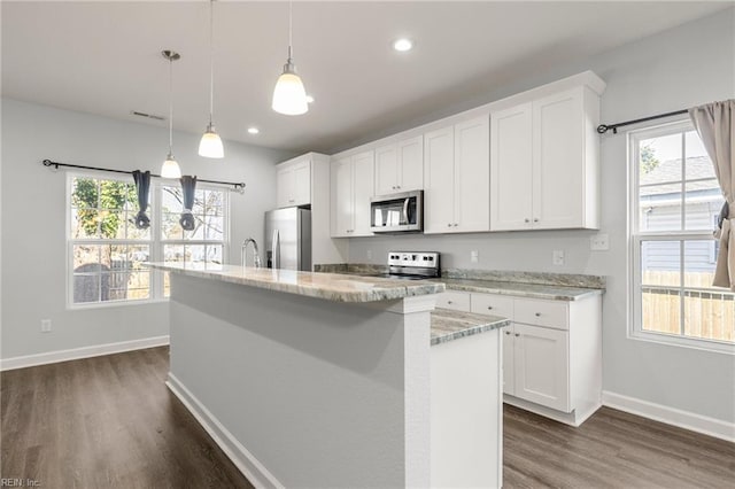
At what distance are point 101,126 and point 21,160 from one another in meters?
0.81

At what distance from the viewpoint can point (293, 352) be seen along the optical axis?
5.48 ft

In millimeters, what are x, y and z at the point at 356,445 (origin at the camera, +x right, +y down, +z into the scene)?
(-39, 726, 1346)

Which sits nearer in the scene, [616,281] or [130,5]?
[130,5]

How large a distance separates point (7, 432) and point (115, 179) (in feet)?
9.19

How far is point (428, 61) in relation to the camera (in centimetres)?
298

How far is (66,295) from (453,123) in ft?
14.5

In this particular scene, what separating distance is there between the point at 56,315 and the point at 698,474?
5.44 m

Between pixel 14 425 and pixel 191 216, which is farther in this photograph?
pixel 191 216

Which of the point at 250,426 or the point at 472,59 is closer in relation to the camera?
the point at 250,426

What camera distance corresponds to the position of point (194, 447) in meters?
2.25

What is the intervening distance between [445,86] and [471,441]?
2.99 meters

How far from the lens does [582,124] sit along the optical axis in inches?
106

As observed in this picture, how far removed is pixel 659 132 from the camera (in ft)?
8.68

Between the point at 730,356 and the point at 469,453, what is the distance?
2042 mm

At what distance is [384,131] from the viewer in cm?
477

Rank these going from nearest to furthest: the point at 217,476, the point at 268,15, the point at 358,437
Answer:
the point at 358,437 → the point at 217,476 → the point at 268,15

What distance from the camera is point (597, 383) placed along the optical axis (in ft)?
9.18

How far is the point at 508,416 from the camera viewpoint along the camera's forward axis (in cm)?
266

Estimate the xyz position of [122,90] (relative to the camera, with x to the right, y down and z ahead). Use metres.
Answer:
(-2.29, -1.44, 3.49)

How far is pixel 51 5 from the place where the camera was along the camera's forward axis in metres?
2.29

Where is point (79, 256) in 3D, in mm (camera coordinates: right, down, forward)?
(-3188, 134, 4141)

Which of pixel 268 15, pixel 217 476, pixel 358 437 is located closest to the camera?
pixel 358 437
